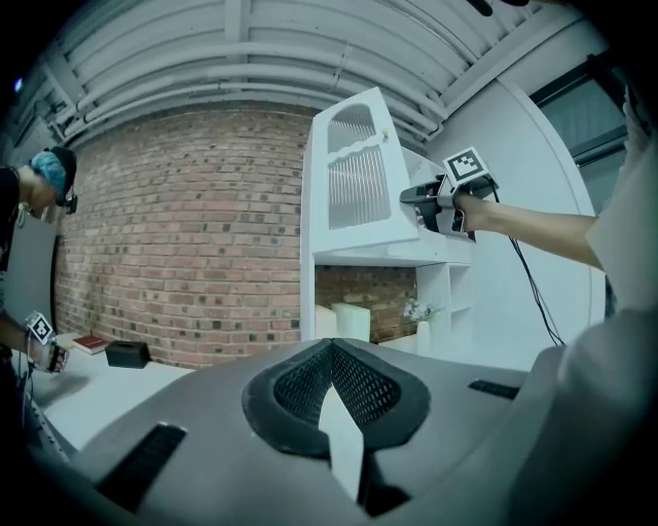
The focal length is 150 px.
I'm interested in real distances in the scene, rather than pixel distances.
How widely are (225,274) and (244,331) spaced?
28.1 centimetres

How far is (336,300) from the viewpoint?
2.629 ft

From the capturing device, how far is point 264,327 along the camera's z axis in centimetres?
67.6

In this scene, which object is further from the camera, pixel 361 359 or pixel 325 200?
pixel 325 200

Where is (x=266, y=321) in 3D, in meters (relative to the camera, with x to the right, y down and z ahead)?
(-0.300, 0.281, 0.682)

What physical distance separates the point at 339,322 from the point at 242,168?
3.074 feet

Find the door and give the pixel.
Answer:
[354,180]

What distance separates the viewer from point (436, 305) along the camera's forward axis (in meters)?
0.709

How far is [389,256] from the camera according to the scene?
1.822ft

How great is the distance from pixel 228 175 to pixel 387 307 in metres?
1.196

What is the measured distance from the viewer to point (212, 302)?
2.013 ft

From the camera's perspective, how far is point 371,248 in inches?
20.99

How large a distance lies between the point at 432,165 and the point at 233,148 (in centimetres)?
124.0

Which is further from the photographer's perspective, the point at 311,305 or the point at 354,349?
the point at 311,305

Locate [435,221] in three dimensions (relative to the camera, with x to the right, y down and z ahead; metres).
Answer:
(0.223, -0.086, 0.288)

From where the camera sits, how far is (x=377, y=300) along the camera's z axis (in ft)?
2.888

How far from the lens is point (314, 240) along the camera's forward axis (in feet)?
1.539

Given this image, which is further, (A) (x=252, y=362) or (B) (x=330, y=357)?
(B) (x=330, y=357)
